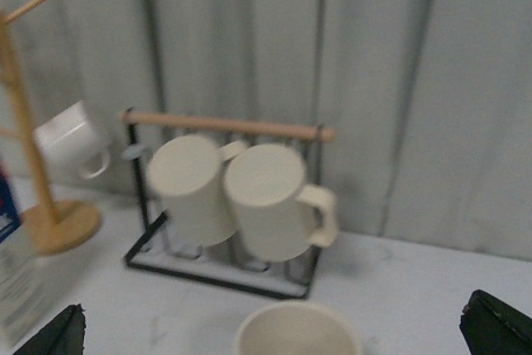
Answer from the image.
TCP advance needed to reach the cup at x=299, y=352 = 214 millimeters
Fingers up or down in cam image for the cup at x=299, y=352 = down
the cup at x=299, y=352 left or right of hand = right
